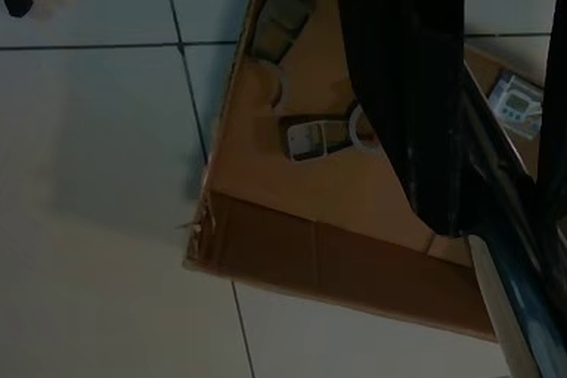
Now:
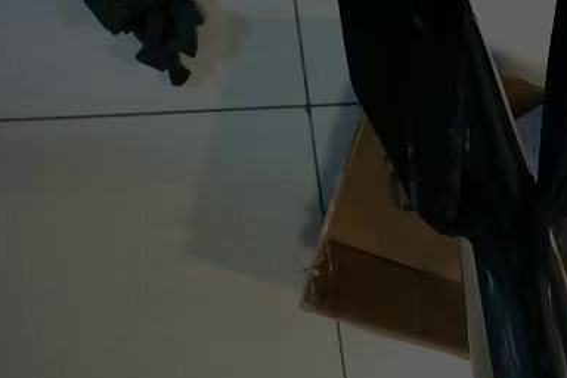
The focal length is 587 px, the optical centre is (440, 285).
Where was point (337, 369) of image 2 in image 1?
[235, 330]
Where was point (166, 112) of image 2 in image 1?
[7, 49]
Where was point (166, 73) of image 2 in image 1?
[0, 0]
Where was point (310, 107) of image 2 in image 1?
[183, 45]
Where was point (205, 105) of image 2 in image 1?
[56, 41]
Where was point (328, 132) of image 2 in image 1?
[205, 74]
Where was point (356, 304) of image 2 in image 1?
[246, 261]
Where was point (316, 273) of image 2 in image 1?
[198, 229]
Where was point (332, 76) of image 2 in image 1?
[205, 10]
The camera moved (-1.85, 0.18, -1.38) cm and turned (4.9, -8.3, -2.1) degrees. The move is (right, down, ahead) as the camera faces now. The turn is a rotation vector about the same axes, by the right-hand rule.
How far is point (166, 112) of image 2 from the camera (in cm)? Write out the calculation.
Match in image 1: (7, 49)
Lens distortion: small
Without the rotation = (7, 49) rotated by (-4.9, 8.3, 2.1) degrees = (143, 110)
Parallax in x = 143 - 166 = -23 px
Pixels from centre = 143 - 440 = -297 px
Depth = (focal length * move right - pixels from centre * move ahead) / parallax = (587 * (-1.85) - (-297) * (-1.38)) / (-23) = (-1085.95 - 409.86) / (-23) = -1495.81 / (-23) = 65.0 cm
